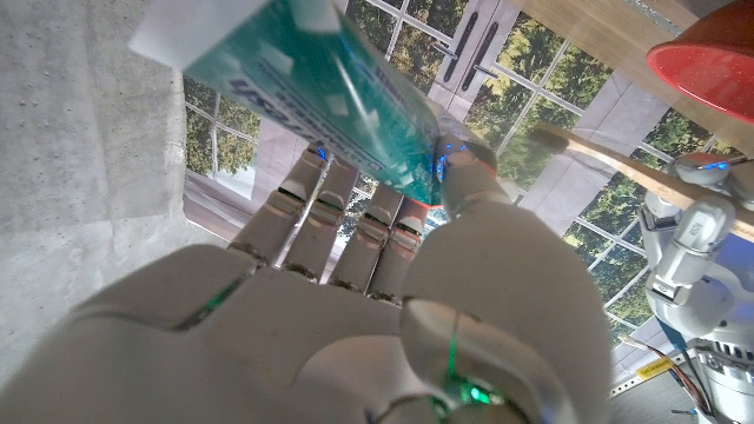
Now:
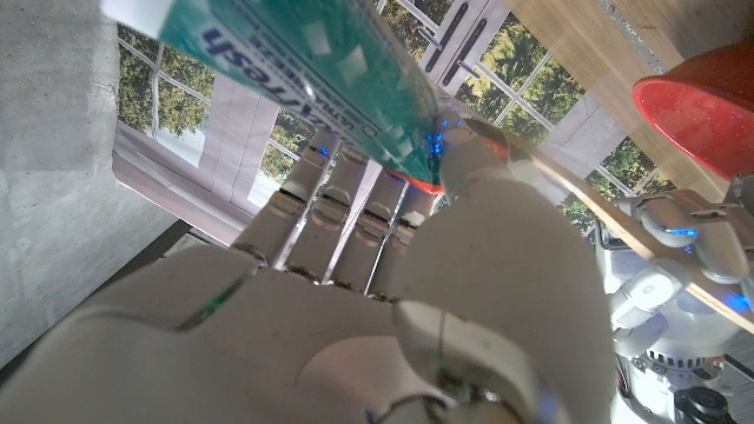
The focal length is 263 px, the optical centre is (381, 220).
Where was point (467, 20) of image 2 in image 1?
[478, 27]
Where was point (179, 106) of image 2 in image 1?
[233, 149]
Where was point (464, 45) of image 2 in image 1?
[479, 50]
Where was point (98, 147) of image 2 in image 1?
[172, 194]
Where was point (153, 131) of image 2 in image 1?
[214, 173]
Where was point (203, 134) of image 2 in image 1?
[253, 170]
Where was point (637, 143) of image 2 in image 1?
[684, 112]
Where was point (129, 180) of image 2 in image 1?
[196, 218]
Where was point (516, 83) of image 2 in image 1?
[536, 75]
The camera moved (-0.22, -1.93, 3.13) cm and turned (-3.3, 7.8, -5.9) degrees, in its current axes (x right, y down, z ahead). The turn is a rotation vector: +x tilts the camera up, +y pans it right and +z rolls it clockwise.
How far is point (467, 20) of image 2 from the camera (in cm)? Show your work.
In image 1: (478, 27)
Lens distortion: small, but non-square pixels can throw off triangulation
Depth ≈ 50.8 cm
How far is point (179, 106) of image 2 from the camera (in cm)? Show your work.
In image 1: (233, 149)
Lens distortion: small, but non-square pixels can throw off triangulation
Depth ≈ 65.0 cm
